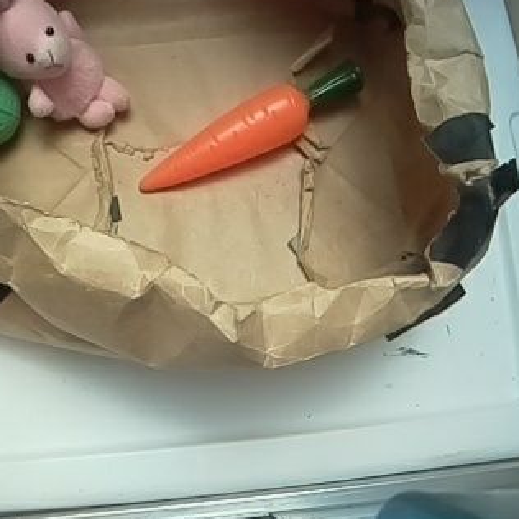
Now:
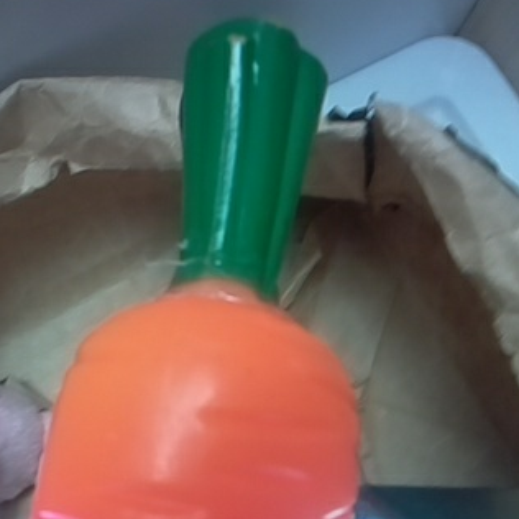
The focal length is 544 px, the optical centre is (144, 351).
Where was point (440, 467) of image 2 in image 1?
[355, 221]
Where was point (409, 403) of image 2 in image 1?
[351, 173]
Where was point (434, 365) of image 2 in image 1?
[378, 156]
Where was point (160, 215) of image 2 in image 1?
out of view
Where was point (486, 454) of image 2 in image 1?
[389, 225]
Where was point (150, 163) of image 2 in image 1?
out of view
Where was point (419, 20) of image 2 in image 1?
out of view
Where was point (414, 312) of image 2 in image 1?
[379, 118]
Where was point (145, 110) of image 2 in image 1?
out of view
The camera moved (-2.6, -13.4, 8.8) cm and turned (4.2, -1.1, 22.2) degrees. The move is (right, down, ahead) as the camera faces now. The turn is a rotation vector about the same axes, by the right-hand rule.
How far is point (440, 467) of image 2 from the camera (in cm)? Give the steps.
In image 1: (355, 221)
Lens distortion: too large to triangulate
Depth by eye ≈ 20.7 cm
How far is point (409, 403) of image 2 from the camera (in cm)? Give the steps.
In image 1: (351, 173)
Lens distortion: small
Corrected for the turn = (351, 173) rotated by (-4.2, 1.1, -22.2) degrees = (284, 149)
Parallax in y = 149 - 403 = -254 px
Pixels from centre = 149 - 351 = -202 px
Depth = (focal length × move down - pixels from centre × move ahead) / parallax = (544 × (-13.4) - (-202) × 8.8) / (-254) = (-7289.6 - (-1777.6)) / (-254) = -5512 / (-254) = 21.7 cm
